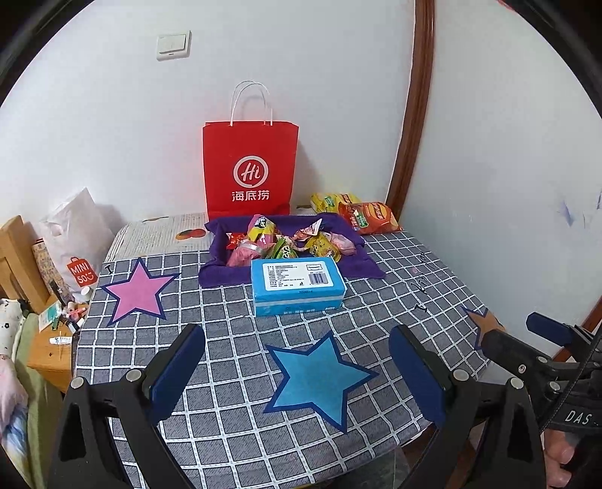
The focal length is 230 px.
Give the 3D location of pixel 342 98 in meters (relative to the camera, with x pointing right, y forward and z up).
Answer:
(0.139, 0.576, 0.502)

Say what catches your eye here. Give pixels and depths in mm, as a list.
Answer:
- white barcode label [297, 284]: 380 mm
- purple cloth-lined tray [361, 259]: 505 mm

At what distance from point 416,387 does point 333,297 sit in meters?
0.316

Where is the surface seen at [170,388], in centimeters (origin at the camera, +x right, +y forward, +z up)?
(-5.0, 7.1, -5.0)

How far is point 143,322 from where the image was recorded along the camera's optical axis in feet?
1.082

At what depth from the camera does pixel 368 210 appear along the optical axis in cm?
64.9

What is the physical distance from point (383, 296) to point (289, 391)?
0.276m

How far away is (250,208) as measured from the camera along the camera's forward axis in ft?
1.931

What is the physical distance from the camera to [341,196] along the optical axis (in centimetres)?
71.2

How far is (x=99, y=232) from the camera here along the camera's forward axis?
46.5 cm

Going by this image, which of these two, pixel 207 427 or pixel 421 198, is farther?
pixel 421 198

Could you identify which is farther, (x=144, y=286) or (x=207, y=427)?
(x=144, y=286)

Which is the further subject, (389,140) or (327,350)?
(389,140)

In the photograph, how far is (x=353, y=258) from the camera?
0.537 metres

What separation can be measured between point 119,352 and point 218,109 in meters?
0.598

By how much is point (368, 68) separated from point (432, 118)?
0.945 feet

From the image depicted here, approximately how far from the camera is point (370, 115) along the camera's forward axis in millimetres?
640

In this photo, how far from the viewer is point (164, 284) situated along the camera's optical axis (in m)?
0.410
